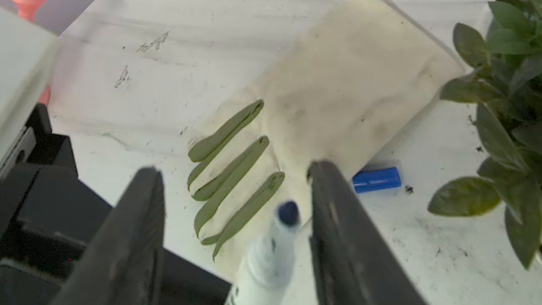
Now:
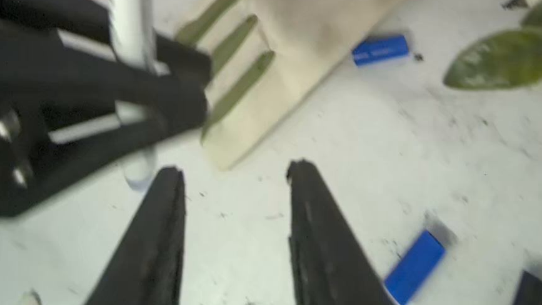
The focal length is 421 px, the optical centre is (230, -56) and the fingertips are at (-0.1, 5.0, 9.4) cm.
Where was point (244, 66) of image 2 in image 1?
[256, 184]
